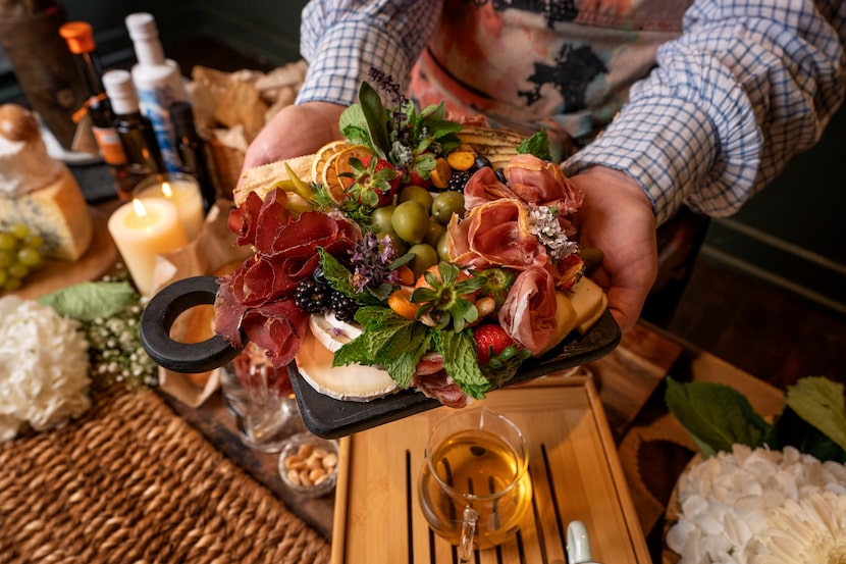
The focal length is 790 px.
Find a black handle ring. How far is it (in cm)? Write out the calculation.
Position in the image: (165, 320)
Opposite edges: (171, 284), (195, 373)
Apparent span = sqrt((195 - 171)**2 + (373 - 284)**2) = 92 px
Actual span ~ 6.9 cm
Distance from the camera = focal length * actual span / apparent span = 790 * 6.9 / 92 = 59.2 cm
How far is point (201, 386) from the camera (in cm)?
86.0
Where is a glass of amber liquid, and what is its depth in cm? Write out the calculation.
Position in the image: (475, 480)
Opposite edges: (467, 560), (481, 407)
Apparent span = sqrt((481 - 467)**2 + (560 - 407)**2) = 154 px
Actual span ~ 13.4 cm
Distance from the camera = focal length * actual span / apparent span = 790 * 13.4 / 154 = 68.7 cm
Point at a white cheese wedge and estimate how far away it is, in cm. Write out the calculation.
Position in the image: (338, 375)
Opposite edges: (302, 344), (381, 397)
Apparent span = sqrt((381 - 302)**2 + (397 - 344)**2) = 95 px
Actual span ~ 7.1 cm
Distance from the camera = focal length * actual span / apparent span = 790 * 7.1 / 95 = 59.0 cm
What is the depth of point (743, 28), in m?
0.814
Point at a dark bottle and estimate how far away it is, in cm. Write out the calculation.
Position in the image: (98, 101)
Opposite edges: (73, 21), (126, 197)
Apparent span = sqrt((126 - 73)**2 + (197 - 21)**2) = 184 px
Actual span ~ 24.5 cm
Distance from the camera = focal length * actual span / apparent span = 790 * 24.5 / 184 = 105.2 cm
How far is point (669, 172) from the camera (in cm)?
77.7
